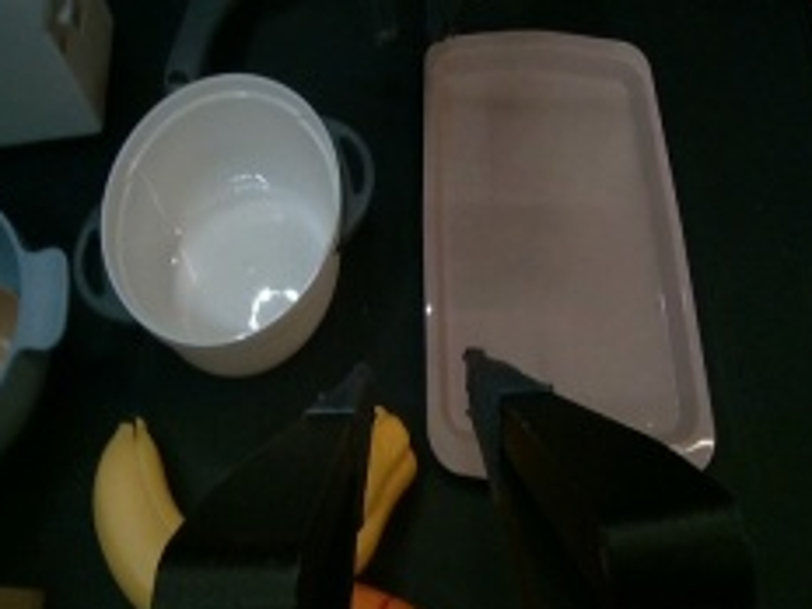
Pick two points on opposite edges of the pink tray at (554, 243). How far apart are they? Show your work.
True size ≈ 15.3 cm
Edge pixels: (426, 255), (682, 247)
Size in the image = sqrt((682 - 426)^2 + (255 - 247)^2) = 256 px
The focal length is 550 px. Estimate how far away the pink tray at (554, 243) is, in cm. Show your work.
Depth = focal length * true size / size in the image = 550 * 15.3 / 256 = 32.9 cm
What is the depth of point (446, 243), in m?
0.329
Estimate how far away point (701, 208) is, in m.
0.345
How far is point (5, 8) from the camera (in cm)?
28.2
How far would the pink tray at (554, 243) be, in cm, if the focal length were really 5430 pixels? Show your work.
Depth = focal length * true size / size in the image = 5430 * 15.3 / 256 = 324.5 cm
